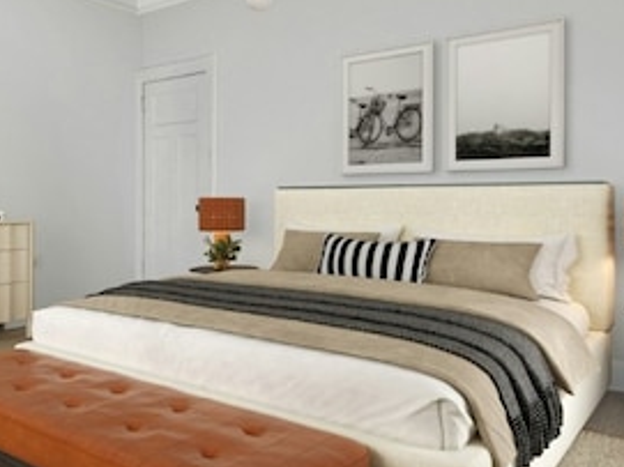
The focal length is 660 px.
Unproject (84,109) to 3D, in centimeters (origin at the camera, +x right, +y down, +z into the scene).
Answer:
(-199, -109, 541)

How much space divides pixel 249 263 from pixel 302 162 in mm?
918

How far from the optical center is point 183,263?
18.6 feet

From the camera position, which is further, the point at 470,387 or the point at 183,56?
the point at 183,56

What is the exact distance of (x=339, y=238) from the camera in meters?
4.03

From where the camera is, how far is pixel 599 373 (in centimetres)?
353

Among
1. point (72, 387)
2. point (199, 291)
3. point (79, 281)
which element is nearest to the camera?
point (72, 387)

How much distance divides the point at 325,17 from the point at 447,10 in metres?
0.90

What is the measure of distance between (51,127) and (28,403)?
145 inches

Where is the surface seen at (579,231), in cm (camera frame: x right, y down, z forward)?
(139, -3, 385)

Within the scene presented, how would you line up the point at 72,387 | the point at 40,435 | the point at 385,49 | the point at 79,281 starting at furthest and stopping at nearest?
1. the point at 79,281
2. the point at 385,49
3. the point at 72,387
4. the point at 40,435

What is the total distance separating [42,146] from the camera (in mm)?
5078

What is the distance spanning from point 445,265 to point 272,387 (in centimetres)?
167

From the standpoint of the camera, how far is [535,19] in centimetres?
403

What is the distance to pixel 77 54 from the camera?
17.4 feet

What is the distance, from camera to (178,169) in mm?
5659

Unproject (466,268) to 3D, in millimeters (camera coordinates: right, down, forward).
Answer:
(749, 163, 3563)

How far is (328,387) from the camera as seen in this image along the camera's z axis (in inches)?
82.8

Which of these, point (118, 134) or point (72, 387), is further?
point (118, 134)

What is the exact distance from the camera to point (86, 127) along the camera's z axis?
5.44 metres

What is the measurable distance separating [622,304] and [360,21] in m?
2.38

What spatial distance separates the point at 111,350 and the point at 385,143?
256 cm
